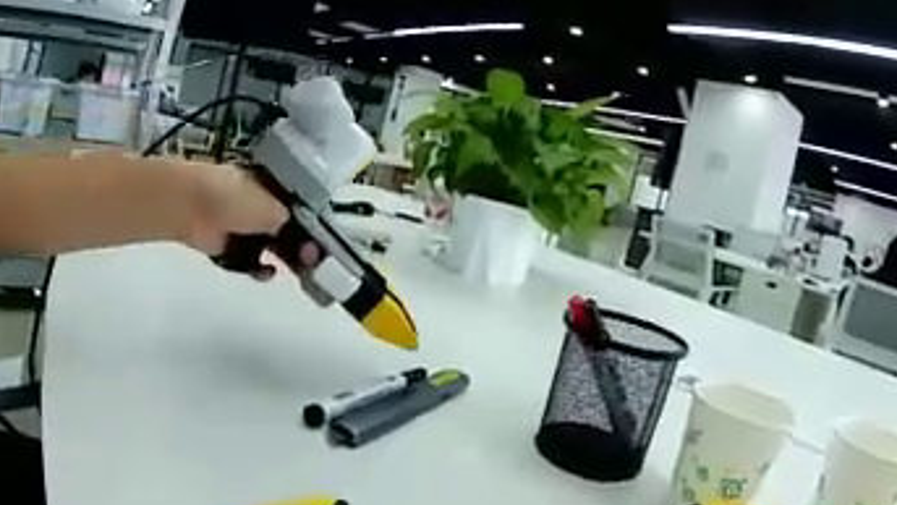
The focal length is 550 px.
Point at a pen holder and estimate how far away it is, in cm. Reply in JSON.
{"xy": [610, 385], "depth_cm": 33.5}
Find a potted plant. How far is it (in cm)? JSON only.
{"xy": [524, 168], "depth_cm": 79.0}
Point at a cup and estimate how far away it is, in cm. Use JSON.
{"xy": [738, 430], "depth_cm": 28.5}
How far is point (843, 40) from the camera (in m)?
3.34
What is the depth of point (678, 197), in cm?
500.9
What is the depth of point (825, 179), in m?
5.25
